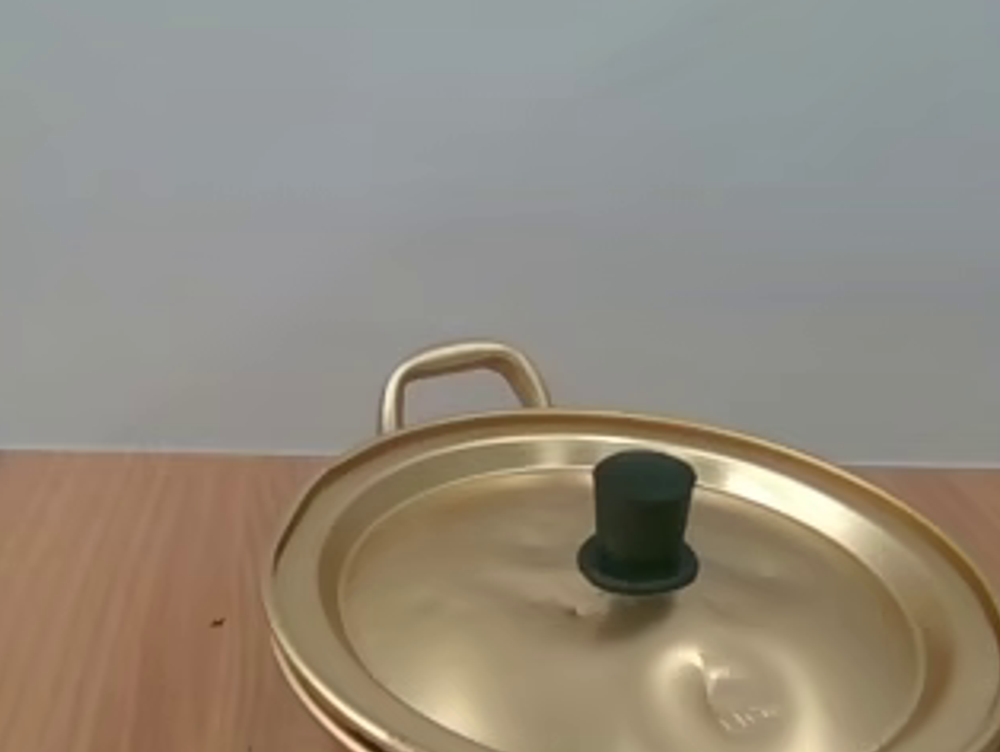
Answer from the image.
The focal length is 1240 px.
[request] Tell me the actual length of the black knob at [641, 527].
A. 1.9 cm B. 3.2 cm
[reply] B
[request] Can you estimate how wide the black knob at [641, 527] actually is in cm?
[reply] 2.0 cm
